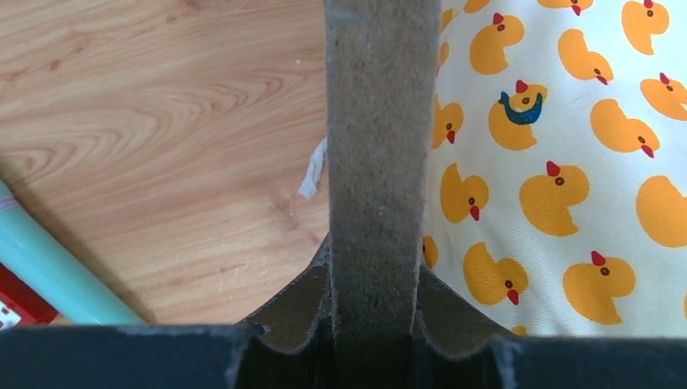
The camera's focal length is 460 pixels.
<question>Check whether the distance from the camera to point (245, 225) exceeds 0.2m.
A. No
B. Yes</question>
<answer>B.</answer>
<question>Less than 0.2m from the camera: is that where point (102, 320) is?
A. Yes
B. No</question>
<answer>B.</answer>
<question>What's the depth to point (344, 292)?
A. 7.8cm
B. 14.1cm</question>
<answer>A.</answer>
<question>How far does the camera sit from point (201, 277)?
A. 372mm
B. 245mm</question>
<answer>A.</answer>
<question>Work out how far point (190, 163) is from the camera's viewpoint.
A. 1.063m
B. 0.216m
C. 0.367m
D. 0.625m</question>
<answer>C.</answer>
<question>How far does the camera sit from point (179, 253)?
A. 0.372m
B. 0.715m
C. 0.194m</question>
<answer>A.</answer>
